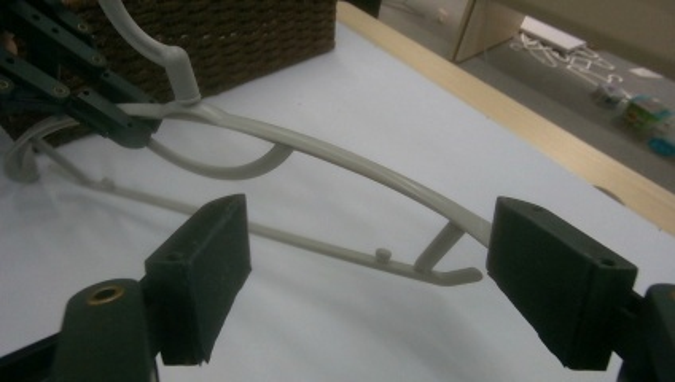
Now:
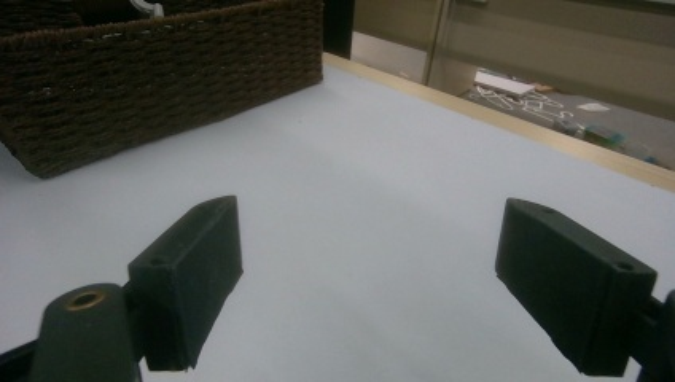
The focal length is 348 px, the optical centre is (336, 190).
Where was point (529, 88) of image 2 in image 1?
[579, 43]
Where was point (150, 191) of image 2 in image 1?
[136, 178]
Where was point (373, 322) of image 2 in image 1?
[327, 355]
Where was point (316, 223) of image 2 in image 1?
[293, 236]
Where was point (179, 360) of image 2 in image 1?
on the gripper
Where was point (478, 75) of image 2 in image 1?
[525, 21]
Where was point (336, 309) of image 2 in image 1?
[295, 337]
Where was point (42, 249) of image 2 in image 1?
[29, 236]
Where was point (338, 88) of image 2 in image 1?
[349, 60]
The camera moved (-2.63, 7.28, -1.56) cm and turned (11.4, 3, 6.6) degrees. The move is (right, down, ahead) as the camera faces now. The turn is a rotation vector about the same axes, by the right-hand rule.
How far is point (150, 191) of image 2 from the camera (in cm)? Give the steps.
Same point in image 1: (136, 178)
Lens distortion: small
Without the rotation = (136, 178) rotated by (-11.4, -3, -6.6) degrees = (111, 274)
Disparity in y = 274 - 191 = 83 px
Pixels from centre = 274 - 190 = 84 px
Depth = (focal length * move down - pixels from centre * move ahead) / disparity = (348 * 7.28 - 84 * (-1.56)) / 83 = (2533.44 - (-131.04)) / 83 = 2664.48 / 83 = 32.1 cm
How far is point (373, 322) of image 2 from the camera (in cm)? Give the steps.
Same point in image 1: (327, 355)
Lens distortion: small
Without the rotation = (327, 355) rotated by (-11.4, -3, -6.6) degrees = (332, 451)
Disparity in y = 451 - 322 = 129 px
Pixels from centre = 451 - 190 = 261 px
Depth = (focal length * move down - pixels from centre * move ahead) / disparity = (348 * 7.28 - 261 * (-1.56)) / 129 = (2533.44 - (-407.16)) / 129 = 2940.6 / 129 = 22.8 cm
